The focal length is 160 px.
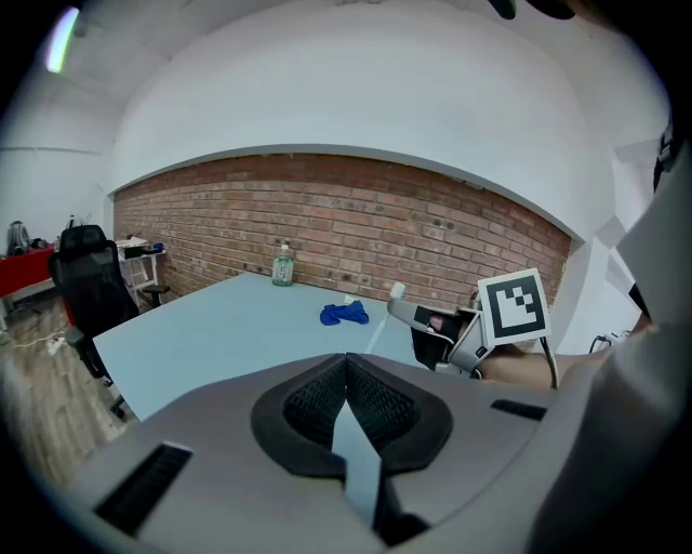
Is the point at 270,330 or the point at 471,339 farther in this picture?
the point at 270,330

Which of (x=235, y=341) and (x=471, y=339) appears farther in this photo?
(x=235, y=341)

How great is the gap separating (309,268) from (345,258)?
0.21m

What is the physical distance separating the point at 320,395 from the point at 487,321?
0.538 feet

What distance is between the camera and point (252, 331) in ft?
1.52

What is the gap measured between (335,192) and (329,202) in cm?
6.4

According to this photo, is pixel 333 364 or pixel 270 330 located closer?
pixel 333 364

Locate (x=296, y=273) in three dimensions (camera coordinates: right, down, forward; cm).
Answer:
(-28.0, -1.6, 89.8)

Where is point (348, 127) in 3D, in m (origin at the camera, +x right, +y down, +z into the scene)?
(0.010, -0.638, 0.555)

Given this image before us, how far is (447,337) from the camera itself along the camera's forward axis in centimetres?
17.0

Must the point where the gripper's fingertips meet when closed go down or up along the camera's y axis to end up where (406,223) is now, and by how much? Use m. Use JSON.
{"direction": "up", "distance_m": 0.313}

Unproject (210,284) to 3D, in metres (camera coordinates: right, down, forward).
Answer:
(-1.050, 0.061, 1.047)

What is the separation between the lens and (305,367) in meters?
0.09

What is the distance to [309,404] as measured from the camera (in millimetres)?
69

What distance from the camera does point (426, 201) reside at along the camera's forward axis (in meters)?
0.72

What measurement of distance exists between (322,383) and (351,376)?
0.90 inches

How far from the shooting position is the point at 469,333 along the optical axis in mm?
143

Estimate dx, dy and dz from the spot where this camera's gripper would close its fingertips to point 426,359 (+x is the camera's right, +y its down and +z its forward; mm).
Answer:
(105, 65, 93)

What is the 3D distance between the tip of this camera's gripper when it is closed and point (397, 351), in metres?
0.46

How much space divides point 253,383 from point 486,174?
947 millimetres

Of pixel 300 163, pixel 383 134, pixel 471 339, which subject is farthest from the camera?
pixel 300 163

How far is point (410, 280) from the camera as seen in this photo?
819 mm

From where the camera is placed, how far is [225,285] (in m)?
0.72

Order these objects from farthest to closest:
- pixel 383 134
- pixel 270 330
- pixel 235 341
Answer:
pixel 383 134 → pixel 270 330 → pixel 235 341

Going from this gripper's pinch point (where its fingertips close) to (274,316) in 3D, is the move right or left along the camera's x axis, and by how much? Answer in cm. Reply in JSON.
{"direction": "left", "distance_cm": 27.2}

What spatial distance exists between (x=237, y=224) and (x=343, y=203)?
26.76 inches

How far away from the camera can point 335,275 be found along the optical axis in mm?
867
